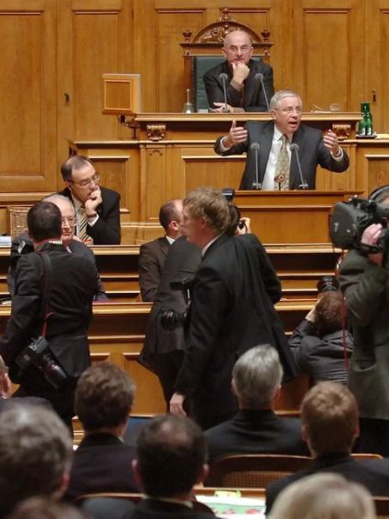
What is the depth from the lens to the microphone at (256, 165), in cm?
1673.4
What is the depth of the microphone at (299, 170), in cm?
1659.4
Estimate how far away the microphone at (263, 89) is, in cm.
2110.9
